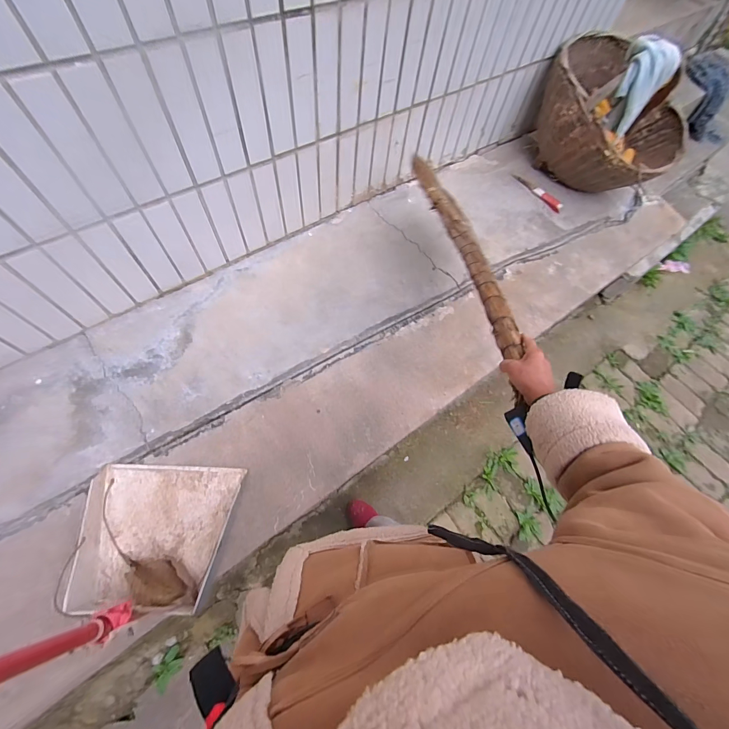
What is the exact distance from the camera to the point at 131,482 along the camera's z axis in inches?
27.36

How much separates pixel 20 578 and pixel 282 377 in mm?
609

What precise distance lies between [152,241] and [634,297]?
2.02 m

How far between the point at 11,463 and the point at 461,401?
1.32 m

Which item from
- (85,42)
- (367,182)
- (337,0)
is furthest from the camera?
(367,182)

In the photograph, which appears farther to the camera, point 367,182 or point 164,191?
point 367,182

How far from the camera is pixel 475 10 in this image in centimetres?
81.4

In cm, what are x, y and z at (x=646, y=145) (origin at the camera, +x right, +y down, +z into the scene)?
(100.3, -78.0, 117.7)

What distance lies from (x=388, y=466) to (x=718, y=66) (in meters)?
2.10

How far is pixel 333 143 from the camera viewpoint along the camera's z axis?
0.86 m

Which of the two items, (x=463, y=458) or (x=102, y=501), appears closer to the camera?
(x=102, y=501)

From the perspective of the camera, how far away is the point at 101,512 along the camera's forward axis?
66.4cm

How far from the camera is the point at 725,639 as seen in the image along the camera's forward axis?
5.24 inches

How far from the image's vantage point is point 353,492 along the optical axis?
1.15m

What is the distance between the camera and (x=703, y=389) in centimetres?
151.6

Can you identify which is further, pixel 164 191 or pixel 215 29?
pixel 164 191

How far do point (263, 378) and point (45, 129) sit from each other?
56.9 centimetres

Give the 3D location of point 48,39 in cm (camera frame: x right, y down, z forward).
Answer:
(-44.0, -45.2, 46.0)

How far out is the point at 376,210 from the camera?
1.08 m

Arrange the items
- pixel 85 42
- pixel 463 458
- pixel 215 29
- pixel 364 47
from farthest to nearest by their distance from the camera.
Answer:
pixel 463 458
pixel 364 47
pixel 215 29
pixel 85 42

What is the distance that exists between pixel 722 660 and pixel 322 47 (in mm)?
961

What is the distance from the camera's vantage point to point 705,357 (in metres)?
1.57

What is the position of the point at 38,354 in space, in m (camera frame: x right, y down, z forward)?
(-0.776, -0.025, 0.787)
